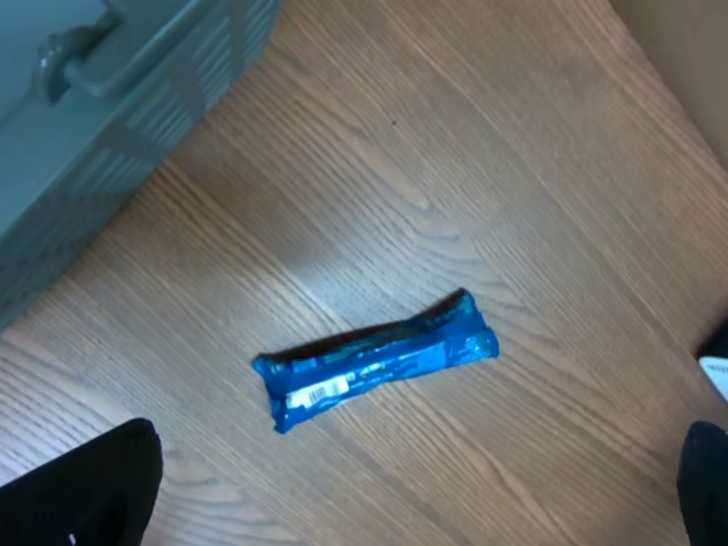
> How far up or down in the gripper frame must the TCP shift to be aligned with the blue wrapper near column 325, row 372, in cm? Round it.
For the arm to point straight at the blue wrapper near column 325, row 372, its up/down shift in the gripper's frame is 16 cm down.
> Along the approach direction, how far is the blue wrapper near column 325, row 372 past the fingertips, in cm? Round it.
23 cm from the fingertips.
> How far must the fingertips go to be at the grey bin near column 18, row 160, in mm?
Distance is 158 mm.
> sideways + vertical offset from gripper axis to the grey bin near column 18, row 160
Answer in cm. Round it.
To line the gripper up with the grey bin near column 18, row 160 in its own frame, it should move 13 cm to the left and 4 cm up.
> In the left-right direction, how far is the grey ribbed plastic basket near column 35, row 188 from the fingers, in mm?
125 mm to the left to line up with the grey ribbed plastic basket near column 35, row 188.
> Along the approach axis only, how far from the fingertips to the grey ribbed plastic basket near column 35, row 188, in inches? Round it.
3 in or so.
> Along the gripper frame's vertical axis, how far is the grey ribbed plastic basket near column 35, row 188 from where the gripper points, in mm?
In the gripper's frame, the vertical correction needed to align with the grey ribbed plastic basket near column 35, row 188 is 26 mm up.
